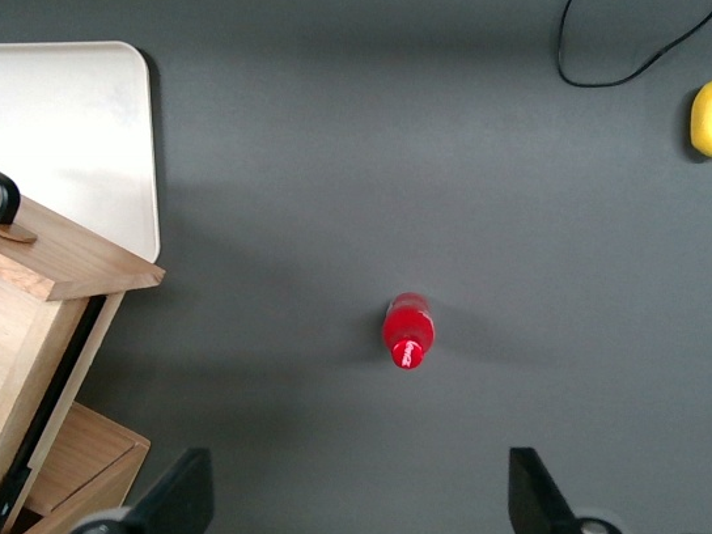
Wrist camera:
does pixel [571, 516] sit closer to the lens than pixel [463, 71] does
Yep.
Could you work out the distance between pixel [477, 178] and pixel [571, 516] (centimetres)? Tell me briefly.
Approximately 51.7 cm.
Estimate depth: pixel [477, 178]. Give it in centimetres. Tell me briefly.
It's 58.4 cm away.
Estimate the distance that separates pixel [463, 71] and pixel [534, 317]. Give it in centimetres. Tell me briefly.
~29.9 cm
pixel [283, 371] further than 30 cm from cam
Yep.
Pixel [534, 317] is less than 34 cm from camera, true?
Nope.
